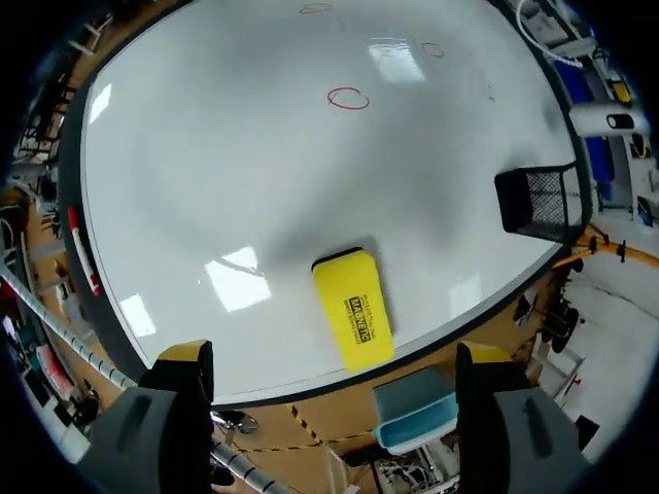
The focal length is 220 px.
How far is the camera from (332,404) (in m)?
1.180

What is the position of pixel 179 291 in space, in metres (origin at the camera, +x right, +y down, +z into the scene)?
(-0.155, 0.040, 0.174)

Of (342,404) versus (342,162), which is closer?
(342,162)

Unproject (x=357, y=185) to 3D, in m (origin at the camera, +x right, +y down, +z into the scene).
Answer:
(0.019, -0.056, 0.178)

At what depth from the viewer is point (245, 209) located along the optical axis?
6.70 inches

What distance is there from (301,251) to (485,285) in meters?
0.219

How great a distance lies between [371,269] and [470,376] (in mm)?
112

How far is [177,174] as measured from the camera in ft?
0.506

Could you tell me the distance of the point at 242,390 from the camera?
0.203 metres

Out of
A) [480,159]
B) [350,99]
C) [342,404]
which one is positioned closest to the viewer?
[350,99]

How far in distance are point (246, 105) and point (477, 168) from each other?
24.2cm

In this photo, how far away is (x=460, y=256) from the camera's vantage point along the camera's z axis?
204 millimetres

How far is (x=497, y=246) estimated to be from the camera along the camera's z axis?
8.24 inches

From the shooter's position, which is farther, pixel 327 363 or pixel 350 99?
pixel 327 363

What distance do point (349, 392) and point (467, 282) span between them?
1291 millimetres

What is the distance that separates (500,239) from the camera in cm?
20.8

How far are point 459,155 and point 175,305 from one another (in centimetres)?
33.4

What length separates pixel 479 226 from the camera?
201 millimetres

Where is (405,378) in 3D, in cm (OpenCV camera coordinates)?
(45.1, 81.2, 117.7)

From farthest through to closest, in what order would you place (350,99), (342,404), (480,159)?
(342,404) > (480,159) > (350,99)

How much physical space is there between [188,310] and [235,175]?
140mm

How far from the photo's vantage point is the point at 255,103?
152 mm
